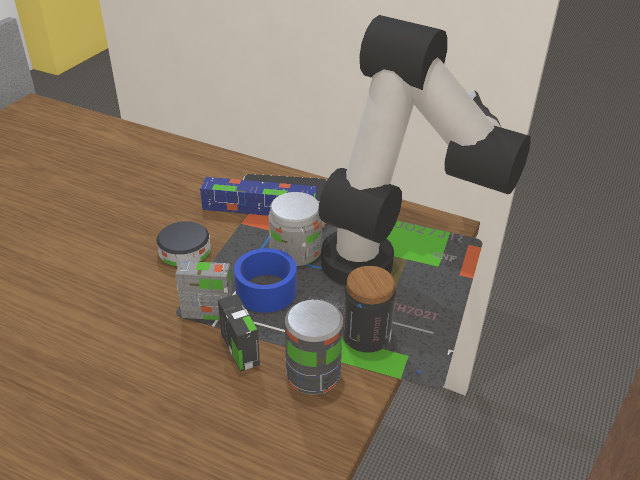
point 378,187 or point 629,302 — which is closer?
point 378,187

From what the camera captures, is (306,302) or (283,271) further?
(283,271)

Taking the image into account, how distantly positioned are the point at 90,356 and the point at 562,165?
7.818 ft

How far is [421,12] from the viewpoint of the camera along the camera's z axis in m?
1.349

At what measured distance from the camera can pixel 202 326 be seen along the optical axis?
1.003m

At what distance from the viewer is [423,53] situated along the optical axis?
92.5 centimetres

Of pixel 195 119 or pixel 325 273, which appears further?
pixel 195 119

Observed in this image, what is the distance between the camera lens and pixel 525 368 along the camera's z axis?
1.999 m

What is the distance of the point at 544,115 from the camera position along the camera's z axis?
3.208m

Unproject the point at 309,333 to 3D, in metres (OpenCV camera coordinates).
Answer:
(-0.013, 0.115, 0.844)

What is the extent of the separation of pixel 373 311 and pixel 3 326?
540mm

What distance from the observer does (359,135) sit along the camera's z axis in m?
0.999

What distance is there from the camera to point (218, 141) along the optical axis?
1793 mm

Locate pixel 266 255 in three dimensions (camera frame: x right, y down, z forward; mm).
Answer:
(-83, 24, 1067)

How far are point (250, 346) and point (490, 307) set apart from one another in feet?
4.704

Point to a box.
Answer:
[245, 195]

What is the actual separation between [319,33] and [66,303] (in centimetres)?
79.8

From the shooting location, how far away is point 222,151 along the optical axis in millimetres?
1384
